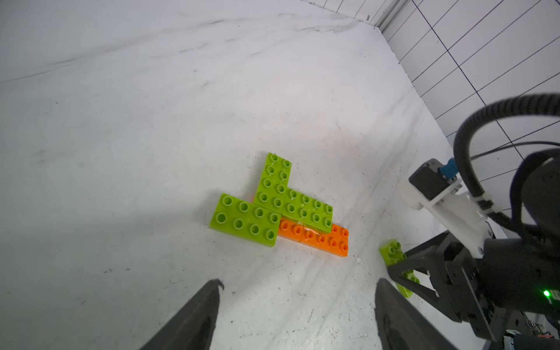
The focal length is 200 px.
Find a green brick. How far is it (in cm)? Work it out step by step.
Position in the image: (306, 210)
Edge pixels: (284, 202), (332, 221)
Size in the image = √((332 − 284)² + (221 − 202)²) = 52 px
True size ≈ 5.9 cm
Depth = focal length × true size / size in the image = 200 × 5.9 / 52 = 22.7 cm
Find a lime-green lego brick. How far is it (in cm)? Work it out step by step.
Position in the image: (240, 219)
Edge pixels: (216, 210), (277, 232)
Size in the image = √((277 − 216)² + (232 − 210)²) = 65 px
True size ≈ 6.0 cm
Depth = focal length × true size / size in the image = 200 × 6.0 / 65 = 18.5 cm
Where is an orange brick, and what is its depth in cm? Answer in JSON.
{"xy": [331, 242], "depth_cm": 22.4}
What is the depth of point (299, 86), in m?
0.331
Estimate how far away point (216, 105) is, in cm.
24.4
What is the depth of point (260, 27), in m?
0.346
